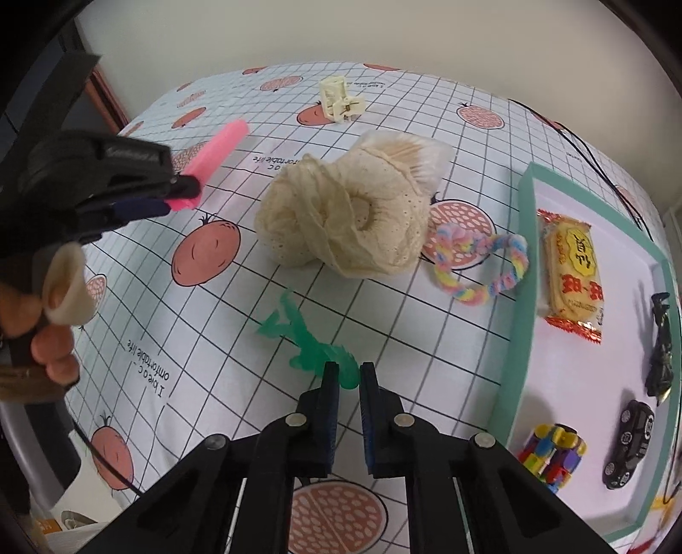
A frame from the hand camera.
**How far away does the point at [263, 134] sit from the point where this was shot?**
25.3cm.

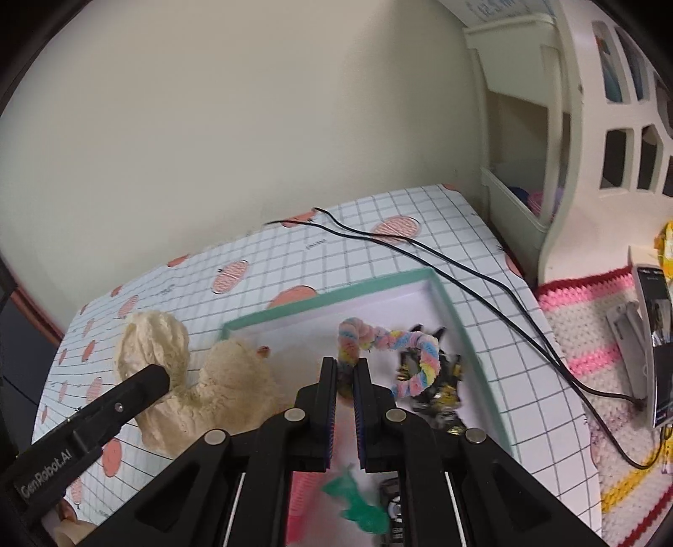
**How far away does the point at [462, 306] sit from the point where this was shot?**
23.7cm.

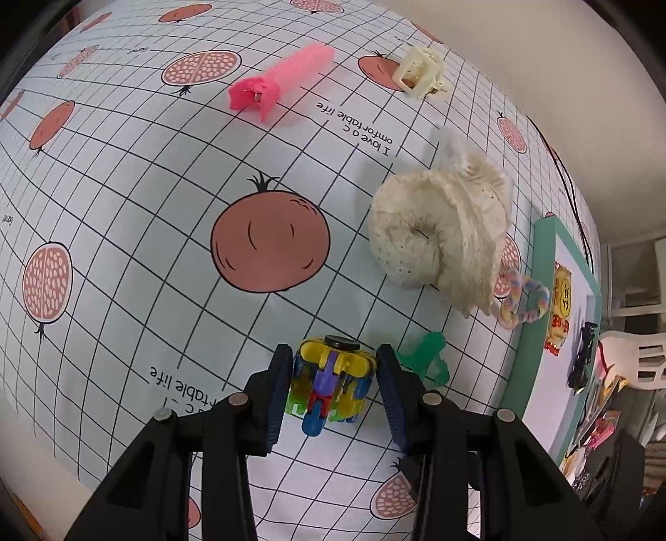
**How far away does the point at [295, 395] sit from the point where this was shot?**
10.6cm.

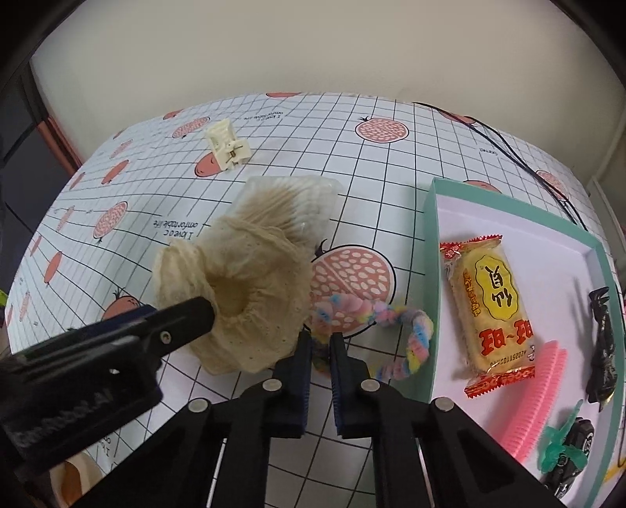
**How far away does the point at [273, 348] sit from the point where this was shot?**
12.6cm.

